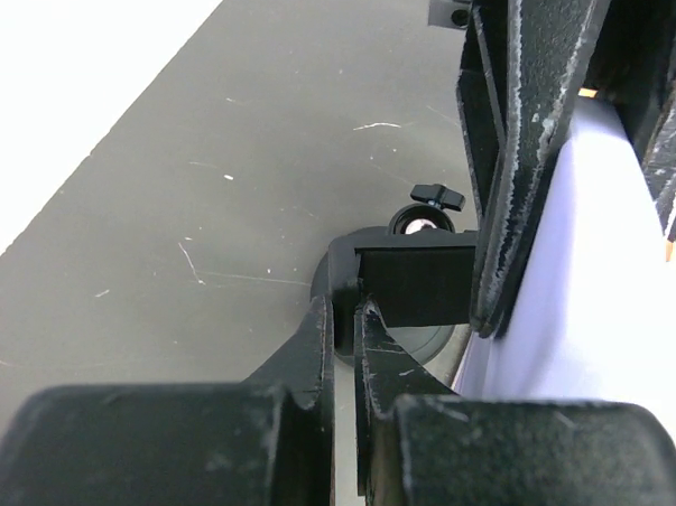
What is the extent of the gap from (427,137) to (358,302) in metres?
0.285

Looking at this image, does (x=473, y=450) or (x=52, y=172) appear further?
(x=52, y=172)

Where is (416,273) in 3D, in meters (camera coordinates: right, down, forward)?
(0.025, 0.007, 0.142)

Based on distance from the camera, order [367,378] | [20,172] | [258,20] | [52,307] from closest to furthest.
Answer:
[367,378], [52,307], [20,172], [258,20]

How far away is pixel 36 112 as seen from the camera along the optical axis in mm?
384

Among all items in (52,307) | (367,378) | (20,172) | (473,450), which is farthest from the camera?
(20,172)

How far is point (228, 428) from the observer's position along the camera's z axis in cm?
3.3

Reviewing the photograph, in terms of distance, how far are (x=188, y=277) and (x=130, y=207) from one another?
8.1 centimetres

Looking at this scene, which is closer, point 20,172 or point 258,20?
point 20,172

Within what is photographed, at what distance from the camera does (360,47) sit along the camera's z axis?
1.341 ft

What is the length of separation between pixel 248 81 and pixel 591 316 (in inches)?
15.34

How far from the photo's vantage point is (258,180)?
14.62 inches

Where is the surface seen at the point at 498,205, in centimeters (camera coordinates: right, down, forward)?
(3.2, -0.9, 8.6)

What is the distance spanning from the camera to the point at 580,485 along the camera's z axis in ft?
0.096

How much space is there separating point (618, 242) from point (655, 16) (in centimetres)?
4.1

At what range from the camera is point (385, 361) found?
9.0 cm

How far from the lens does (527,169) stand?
8.0cm

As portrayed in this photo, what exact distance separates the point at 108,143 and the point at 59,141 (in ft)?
0.141

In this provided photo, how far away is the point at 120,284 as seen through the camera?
34.8cm

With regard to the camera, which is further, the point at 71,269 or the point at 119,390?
the point at 71,269

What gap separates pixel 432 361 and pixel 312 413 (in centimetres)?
30.0

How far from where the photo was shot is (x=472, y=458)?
0.100 ft

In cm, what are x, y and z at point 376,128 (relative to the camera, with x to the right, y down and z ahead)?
(3.4, -11.0, 38.4)
